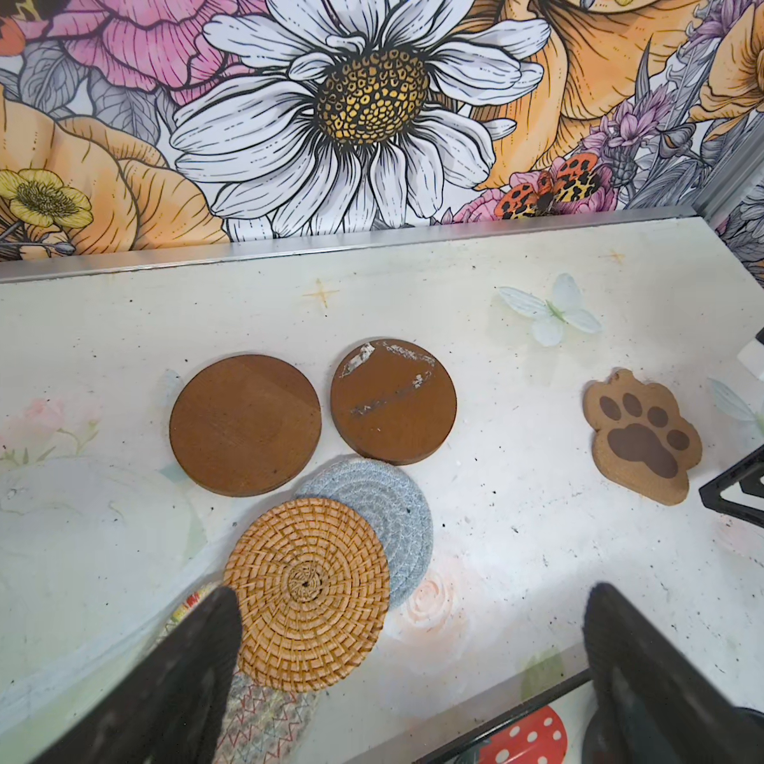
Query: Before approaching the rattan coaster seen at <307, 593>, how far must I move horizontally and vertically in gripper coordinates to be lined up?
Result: left by 6.8 centimetres / down by 15.9 centimetres
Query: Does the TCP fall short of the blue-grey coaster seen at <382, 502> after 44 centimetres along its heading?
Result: no
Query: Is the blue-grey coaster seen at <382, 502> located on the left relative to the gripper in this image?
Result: yes
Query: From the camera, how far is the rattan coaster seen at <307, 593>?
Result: approx. 27.9 centimetres
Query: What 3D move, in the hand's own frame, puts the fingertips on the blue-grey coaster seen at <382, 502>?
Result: left by 2.2 centimetres / down by 14.3 centimetres / forward by 18.8 centimetres
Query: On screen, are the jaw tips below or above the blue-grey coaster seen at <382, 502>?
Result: below
